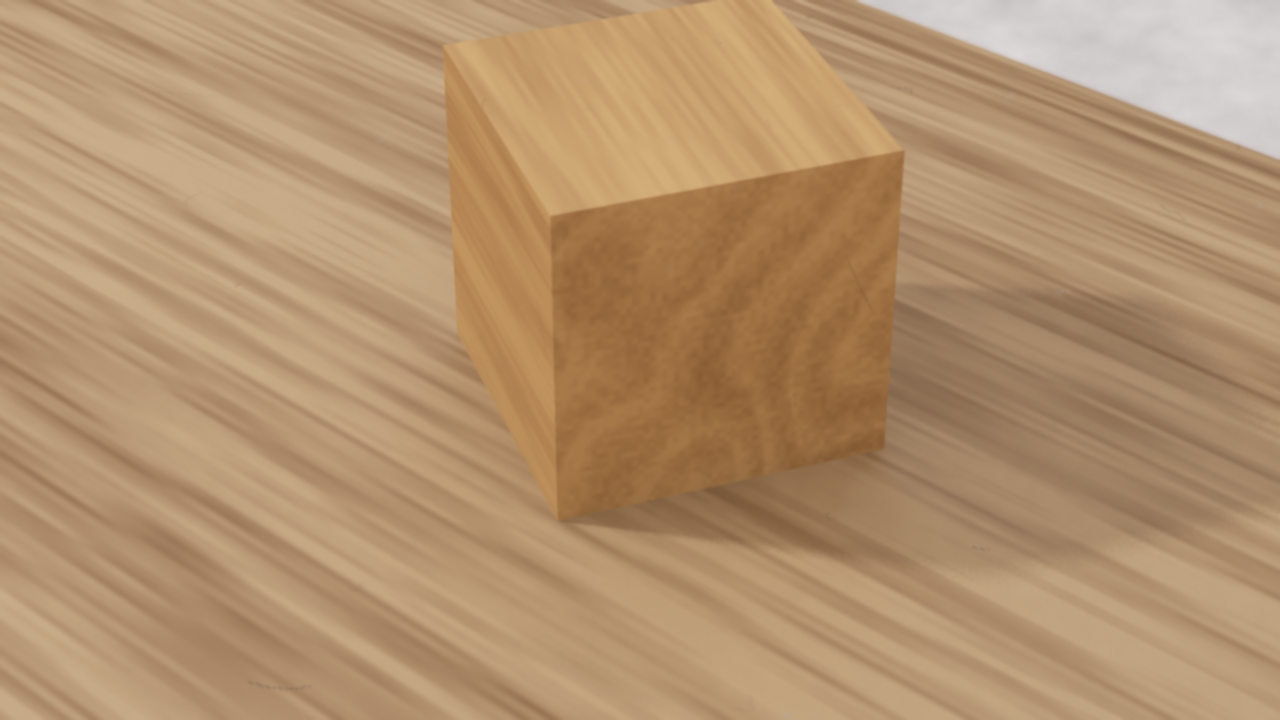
Input: How far from the camera would you say the block near x=671, y=250 is, in inches? Answer in a sentence.
Output: As far as I can tell, the block near x=671, y=250 is 15.7 inches from the camera.
Input: Tell me how far into the scene the point at x=708, y=305 sits, measured from the camera. (Unit: inches) Answer in a sentence.
Output: From the lens, the point at x=708, y=305 is about 16.1 inches away.
Input: is the point at x=225, y=43 further away than 40 inches from cam
Yes or no?
Output: no
Input: Estimate, in the real 3D scene, the distance from the point at x=979, y=40 to the block near x=671, y=250. (Unit: inches) Answer in a sentence.
Output: A string stretched from the point at x=979, y=40 to the block near x=671, y=250 would measure 65.7 inches.
Input: is the camera less than 20 inches away from the point at x=642, y=282
Yes or no?
Output: yes
Input: Is the point at x=605, y=239 less than 7 inches away from where the picture was taken? Yes or no?
Output: no
Input: Taking depth into account, what's the distance between the point at x=629, y=463 and the point at x=708, y=305, in inches? Answer in a sentence.
Output: The vector from the point at x=629, y=463 to the point at x=708, y=305 has a length of 1.2 inches.
